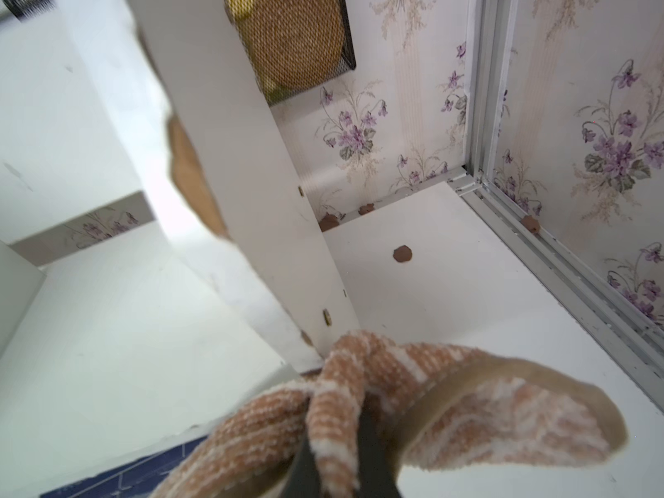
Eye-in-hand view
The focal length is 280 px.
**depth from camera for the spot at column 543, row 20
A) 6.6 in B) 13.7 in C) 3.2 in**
B

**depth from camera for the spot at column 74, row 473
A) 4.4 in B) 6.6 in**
A

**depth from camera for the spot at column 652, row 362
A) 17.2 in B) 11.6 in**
B

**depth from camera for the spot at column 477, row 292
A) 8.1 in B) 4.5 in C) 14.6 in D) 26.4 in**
C

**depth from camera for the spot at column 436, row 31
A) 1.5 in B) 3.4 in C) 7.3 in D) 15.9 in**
D

